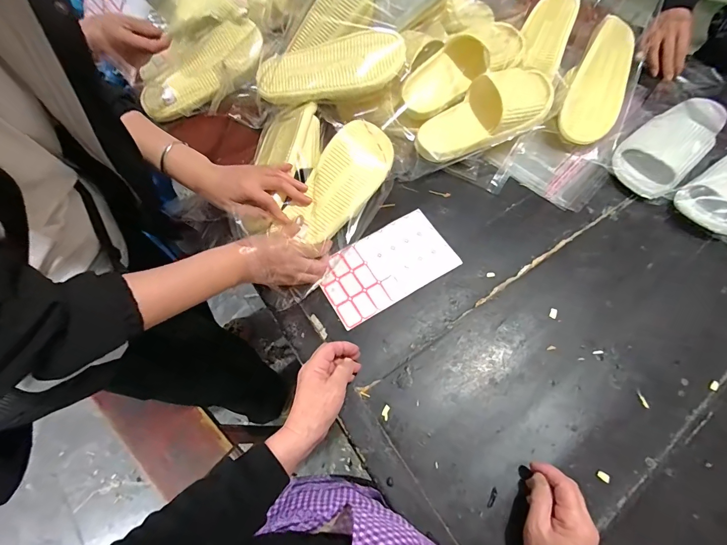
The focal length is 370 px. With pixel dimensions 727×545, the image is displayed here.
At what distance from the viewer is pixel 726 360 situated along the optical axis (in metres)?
0.497

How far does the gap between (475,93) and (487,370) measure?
46.5cm

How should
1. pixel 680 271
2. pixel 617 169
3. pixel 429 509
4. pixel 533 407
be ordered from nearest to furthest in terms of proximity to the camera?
pixel 429 509 < pixel 533 407 < pixel 680 271 < pixel 617 169

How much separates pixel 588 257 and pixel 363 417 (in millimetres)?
417

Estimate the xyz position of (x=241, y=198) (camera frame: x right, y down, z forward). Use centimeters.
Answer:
(-18.2, -11.1, 55.0)

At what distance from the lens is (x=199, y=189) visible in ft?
1.805

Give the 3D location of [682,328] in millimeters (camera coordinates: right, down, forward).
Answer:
(451, 79, 521)

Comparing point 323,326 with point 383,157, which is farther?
point 383,157

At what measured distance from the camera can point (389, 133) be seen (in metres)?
0.664

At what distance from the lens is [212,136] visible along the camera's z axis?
71.4 centimetres

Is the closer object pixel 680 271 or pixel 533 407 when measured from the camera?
pixel 533 407

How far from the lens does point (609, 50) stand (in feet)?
2.162

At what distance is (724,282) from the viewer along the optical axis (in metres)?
0.542

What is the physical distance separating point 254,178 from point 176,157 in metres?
0.125

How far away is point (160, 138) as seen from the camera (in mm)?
556

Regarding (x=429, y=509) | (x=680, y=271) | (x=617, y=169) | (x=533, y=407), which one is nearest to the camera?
(x=429, y=509)

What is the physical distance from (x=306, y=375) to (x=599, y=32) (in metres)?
0.771

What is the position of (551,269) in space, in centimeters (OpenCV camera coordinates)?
(28.7, -0.4, 56.5)

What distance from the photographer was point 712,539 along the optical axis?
0.406 meters

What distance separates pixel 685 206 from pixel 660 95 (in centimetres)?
27.4

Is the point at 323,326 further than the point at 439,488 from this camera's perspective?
Yes

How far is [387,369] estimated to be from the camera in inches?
19.77

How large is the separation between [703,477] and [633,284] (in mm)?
252
